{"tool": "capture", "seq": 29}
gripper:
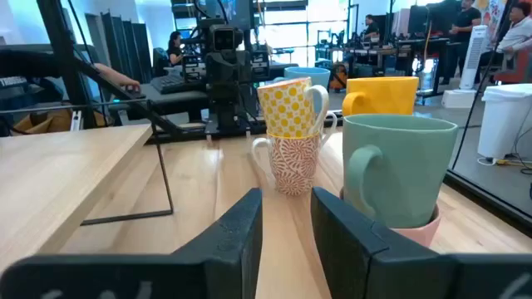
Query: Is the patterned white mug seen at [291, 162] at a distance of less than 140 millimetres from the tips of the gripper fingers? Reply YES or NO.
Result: NO
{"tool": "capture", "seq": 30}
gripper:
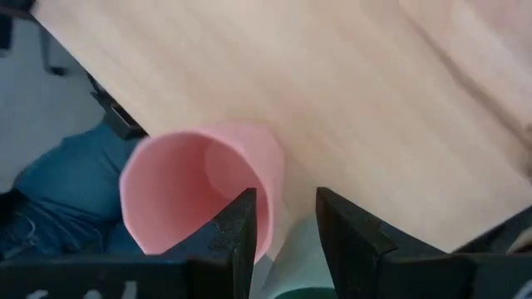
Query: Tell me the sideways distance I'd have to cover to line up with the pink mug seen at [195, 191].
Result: left: 64 millimetres
